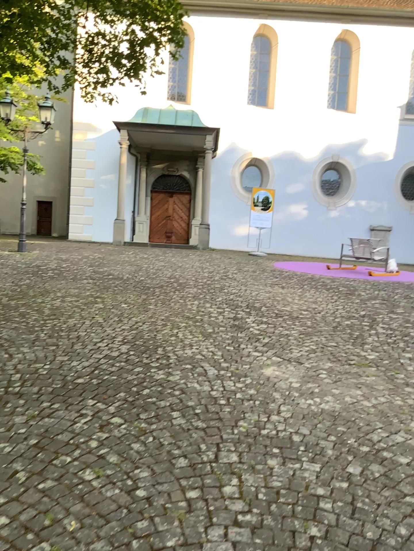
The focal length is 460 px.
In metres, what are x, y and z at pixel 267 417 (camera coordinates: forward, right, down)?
(2.99, 0.40, 0.97)

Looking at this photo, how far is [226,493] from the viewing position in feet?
7.00

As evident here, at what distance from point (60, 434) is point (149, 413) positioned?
574 mm

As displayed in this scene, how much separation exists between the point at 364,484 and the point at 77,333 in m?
3.18

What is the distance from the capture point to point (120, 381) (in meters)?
3.47

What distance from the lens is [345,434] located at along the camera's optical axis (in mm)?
2787

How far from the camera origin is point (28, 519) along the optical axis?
189 centimetres

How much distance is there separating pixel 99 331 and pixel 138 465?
2.56 meters

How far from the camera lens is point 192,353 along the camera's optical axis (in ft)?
14.1

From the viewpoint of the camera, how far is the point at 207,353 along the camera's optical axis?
14.3 ft

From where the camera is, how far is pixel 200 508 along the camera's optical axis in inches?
79.4

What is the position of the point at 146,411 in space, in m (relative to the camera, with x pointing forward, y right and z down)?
(2.97, -0.39, 0.92)

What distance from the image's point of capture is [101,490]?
210 cm

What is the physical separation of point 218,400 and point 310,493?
3.74 feet

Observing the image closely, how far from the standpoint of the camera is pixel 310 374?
3.92 meters

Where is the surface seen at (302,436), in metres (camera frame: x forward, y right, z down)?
(2.74, 0.57, 1.00)

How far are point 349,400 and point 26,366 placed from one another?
99.1 inches
